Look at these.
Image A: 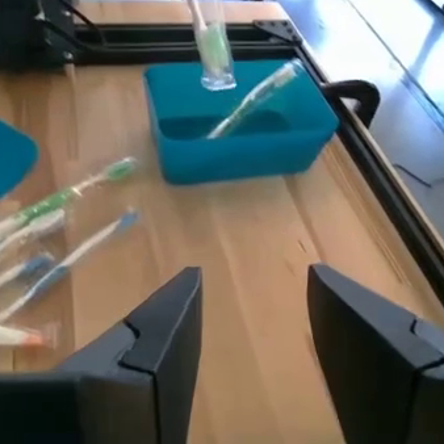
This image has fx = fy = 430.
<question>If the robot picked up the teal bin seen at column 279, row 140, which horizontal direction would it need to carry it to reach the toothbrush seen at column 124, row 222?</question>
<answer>Left</answer>
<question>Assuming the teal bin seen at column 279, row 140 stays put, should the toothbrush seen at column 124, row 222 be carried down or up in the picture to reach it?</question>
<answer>Up</answer>
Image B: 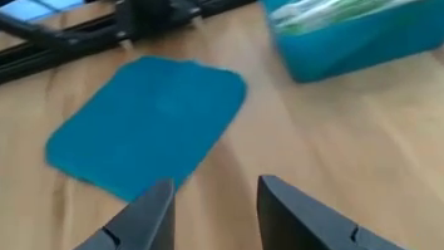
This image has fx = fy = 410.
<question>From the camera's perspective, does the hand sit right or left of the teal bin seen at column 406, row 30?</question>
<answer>Left</answer>
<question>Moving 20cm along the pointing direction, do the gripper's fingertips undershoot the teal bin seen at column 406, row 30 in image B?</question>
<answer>Yes</answer>
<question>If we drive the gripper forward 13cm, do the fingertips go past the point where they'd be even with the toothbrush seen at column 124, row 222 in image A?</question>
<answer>No</answer>
